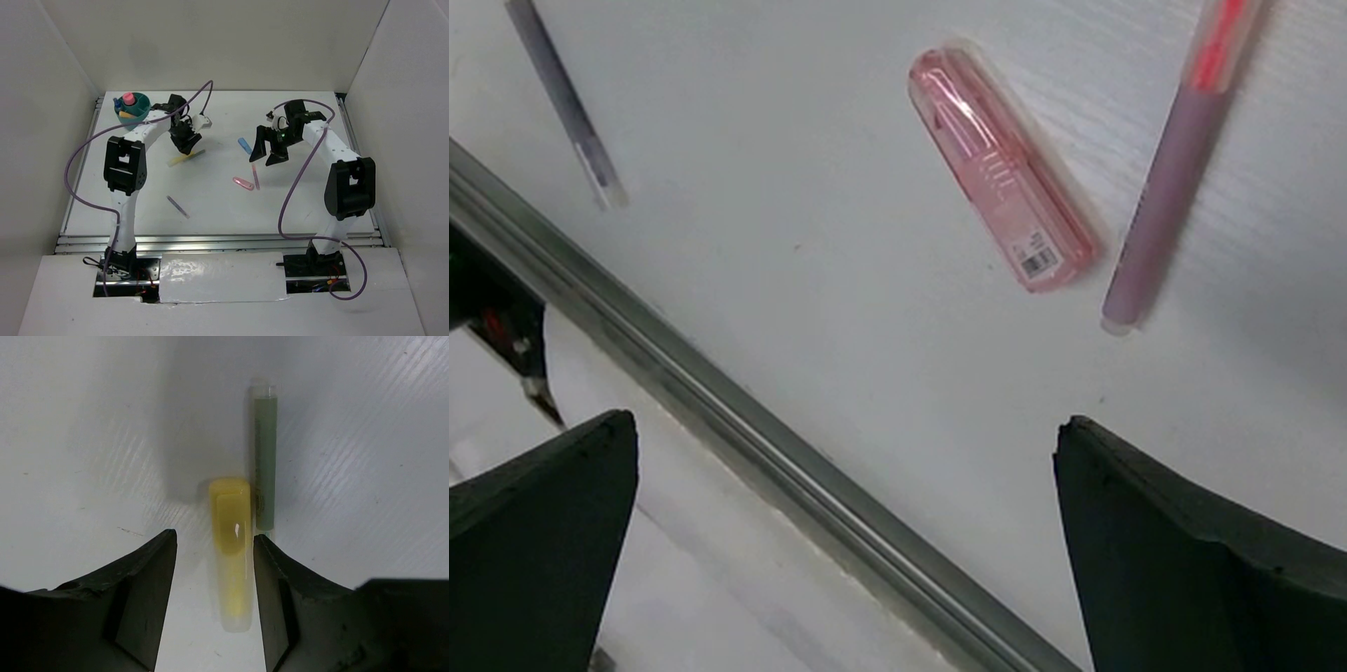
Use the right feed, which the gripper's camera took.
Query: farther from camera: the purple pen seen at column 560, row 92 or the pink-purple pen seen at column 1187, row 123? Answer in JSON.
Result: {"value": "purple pen"}
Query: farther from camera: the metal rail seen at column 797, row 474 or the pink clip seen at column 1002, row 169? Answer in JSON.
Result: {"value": "metal rail"}
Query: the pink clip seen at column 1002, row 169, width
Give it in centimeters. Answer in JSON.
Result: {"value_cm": 3}
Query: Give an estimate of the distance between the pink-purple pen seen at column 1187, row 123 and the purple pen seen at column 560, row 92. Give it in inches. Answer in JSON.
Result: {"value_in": 13}
